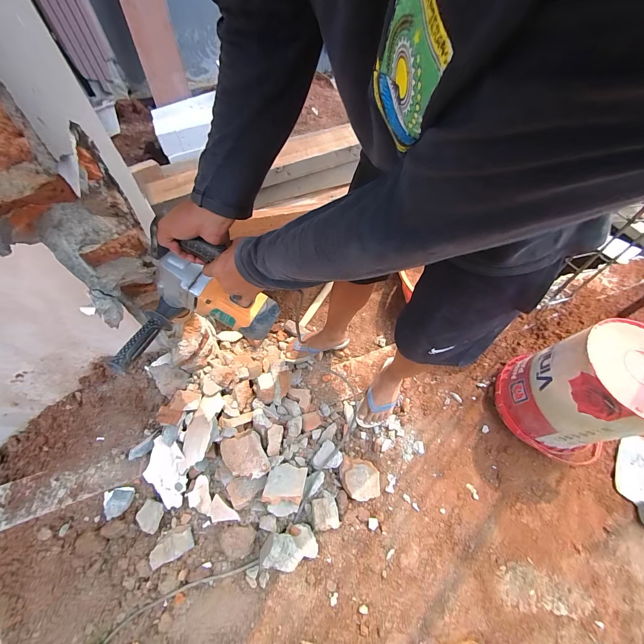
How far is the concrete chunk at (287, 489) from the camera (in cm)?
84.4
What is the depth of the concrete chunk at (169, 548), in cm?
81.3
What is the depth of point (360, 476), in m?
0.869
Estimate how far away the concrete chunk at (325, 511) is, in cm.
85.2
